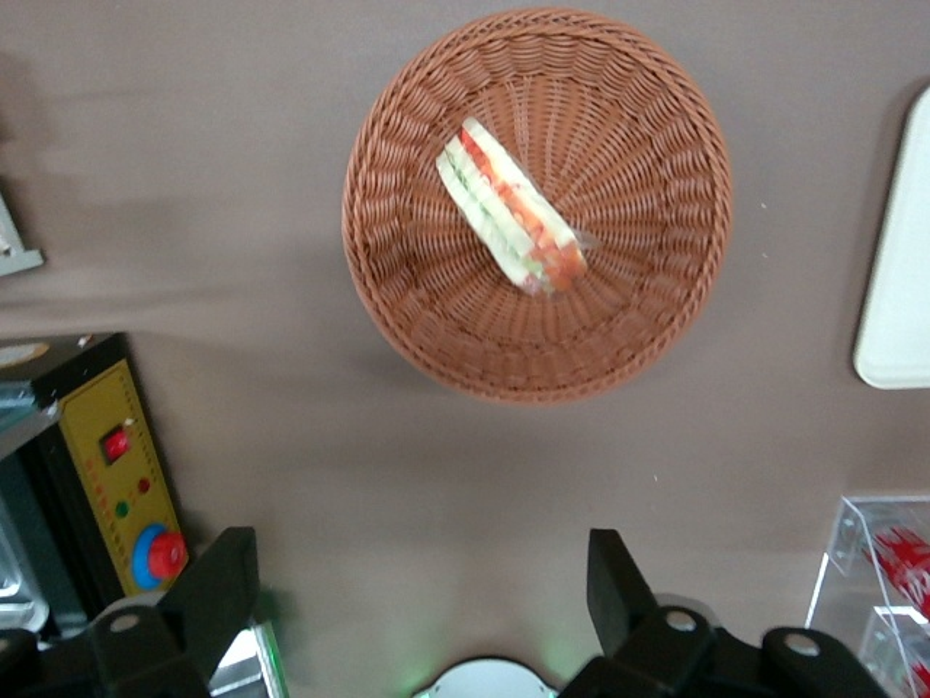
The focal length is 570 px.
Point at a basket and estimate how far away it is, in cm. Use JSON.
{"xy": [654, 291], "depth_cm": 47.0}
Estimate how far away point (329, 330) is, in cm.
51.3
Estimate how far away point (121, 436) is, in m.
0.491
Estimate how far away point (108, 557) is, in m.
0.466
